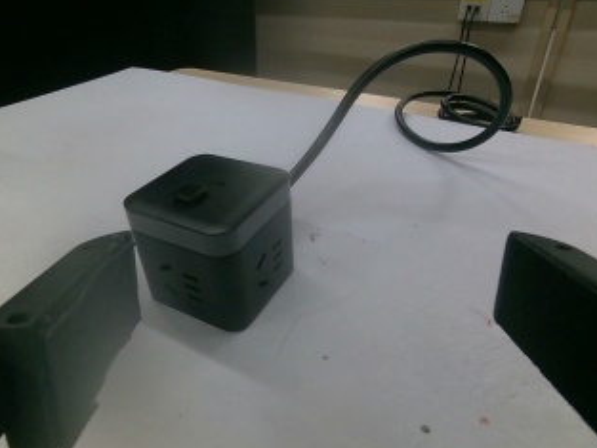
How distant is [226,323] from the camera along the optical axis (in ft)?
0.606

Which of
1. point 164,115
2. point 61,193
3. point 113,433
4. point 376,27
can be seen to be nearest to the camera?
point 113,433

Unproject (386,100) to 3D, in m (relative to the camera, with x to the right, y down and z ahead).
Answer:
(0.105, -0.150, 0.506)

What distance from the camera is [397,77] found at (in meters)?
1.423

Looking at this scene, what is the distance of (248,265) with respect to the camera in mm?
176

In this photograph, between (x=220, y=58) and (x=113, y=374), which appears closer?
(x=113, y=374)

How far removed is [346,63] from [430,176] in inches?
51.47

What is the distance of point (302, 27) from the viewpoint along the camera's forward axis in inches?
59.33

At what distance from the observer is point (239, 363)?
174 millimetres

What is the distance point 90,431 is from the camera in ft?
0.494

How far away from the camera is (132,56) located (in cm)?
90.4

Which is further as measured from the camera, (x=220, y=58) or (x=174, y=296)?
(x=220, y=58)

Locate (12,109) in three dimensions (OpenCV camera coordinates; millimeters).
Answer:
(-338, -135, 469)

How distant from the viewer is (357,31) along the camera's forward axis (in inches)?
55.65

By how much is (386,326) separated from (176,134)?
0.280 meters

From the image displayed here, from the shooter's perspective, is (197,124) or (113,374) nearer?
(113,374)

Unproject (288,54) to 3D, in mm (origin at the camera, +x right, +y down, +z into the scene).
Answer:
(-38, -651, 1583)

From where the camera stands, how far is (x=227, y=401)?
16.0 cm

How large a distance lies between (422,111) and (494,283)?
0.297 m

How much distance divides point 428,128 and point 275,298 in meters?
0.241

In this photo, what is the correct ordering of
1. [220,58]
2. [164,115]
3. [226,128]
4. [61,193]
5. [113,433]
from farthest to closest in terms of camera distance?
1. [220,58]
2. [164,115]
3. [226,128]
4. [61,193]
5. [113,433]

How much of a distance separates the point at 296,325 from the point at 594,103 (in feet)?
4.534

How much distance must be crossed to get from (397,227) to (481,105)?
24.5 cm
